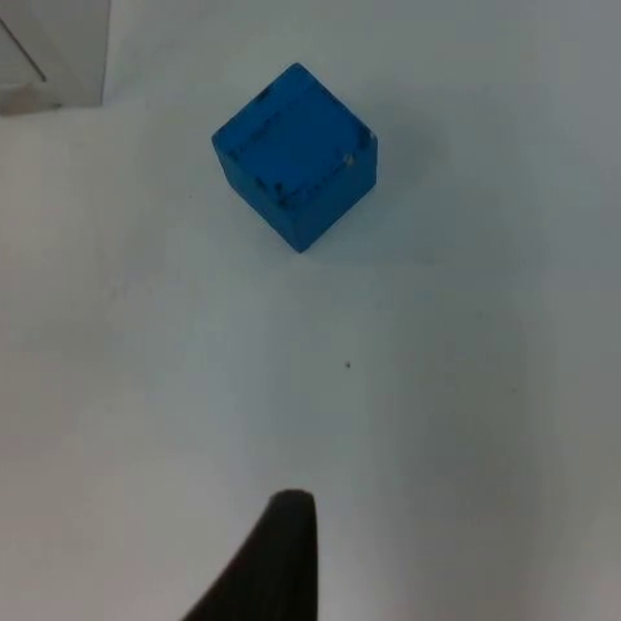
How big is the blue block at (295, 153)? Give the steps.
Actual span ≈ 6.5 cm
Endpoints: (247, 105), (350, 207)
Span in pixels = √((350 - 247)² + (207 - 105)²) = 145 px
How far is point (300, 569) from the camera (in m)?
0.095
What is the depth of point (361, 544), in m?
0.334
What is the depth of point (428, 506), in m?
0.336
